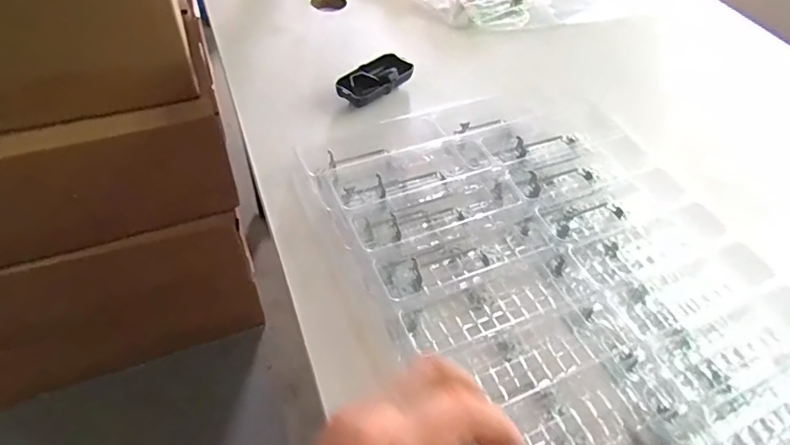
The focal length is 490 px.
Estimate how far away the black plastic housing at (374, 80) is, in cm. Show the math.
Edge pixels: (339, 96), (407, 62)
Actual span ≈ 10.2 cm
Span in the image = sqrt((407 - 339)^2 + (96 - 62)^2) = 76 px
Distance from the camera = focal length * actual span / span in the image = 490 * 10.2 / 76 = 65.8 cm
